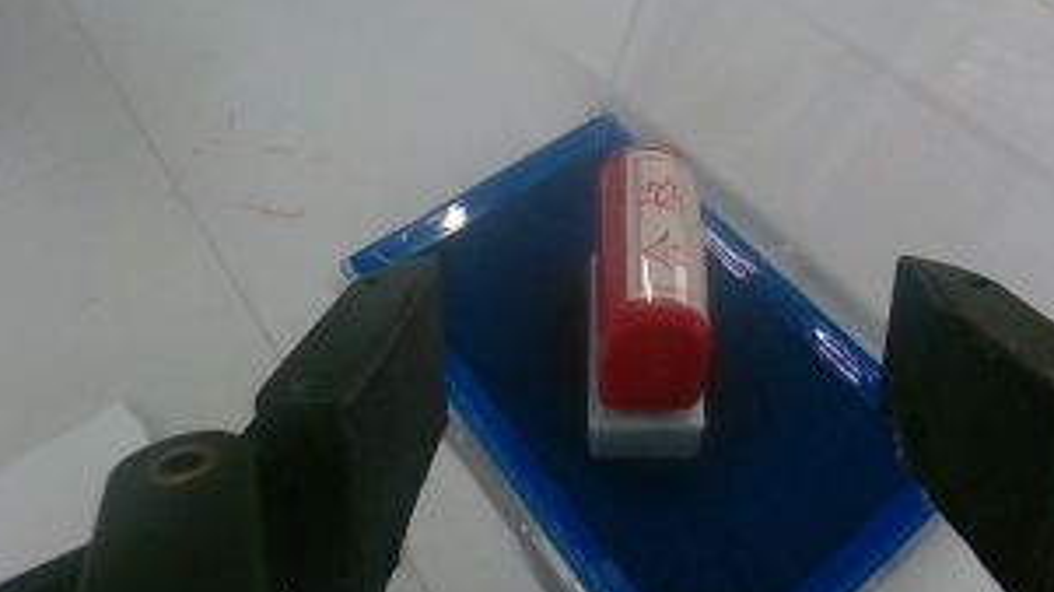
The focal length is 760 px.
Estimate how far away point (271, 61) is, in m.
0.257
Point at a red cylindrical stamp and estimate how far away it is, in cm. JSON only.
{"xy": [653, 253], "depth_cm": 13.1}
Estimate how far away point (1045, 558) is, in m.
0.072
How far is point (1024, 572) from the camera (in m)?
0.074
